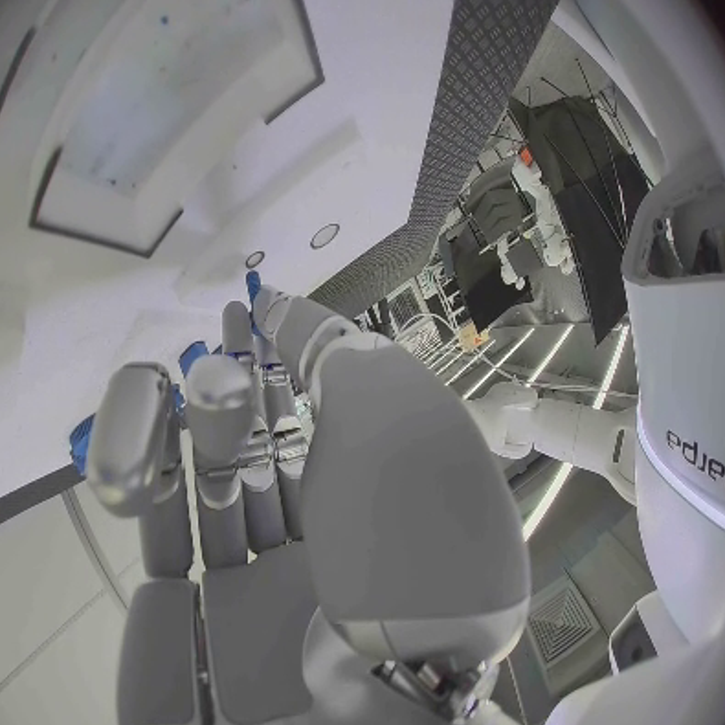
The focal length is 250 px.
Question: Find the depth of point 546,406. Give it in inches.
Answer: Approximately 16.1 inches

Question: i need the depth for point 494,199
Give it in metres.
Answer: Approximately 1.370 metres

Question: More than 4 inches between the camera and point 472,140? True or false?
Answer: True

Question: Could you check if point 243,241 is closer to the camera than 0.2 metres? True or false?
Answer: True

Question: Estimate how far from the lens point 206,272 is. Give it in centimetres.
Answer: Approximately 11.0 centimetres

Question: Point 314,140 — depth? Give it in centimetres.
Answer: Approximately 8.9 centimetres

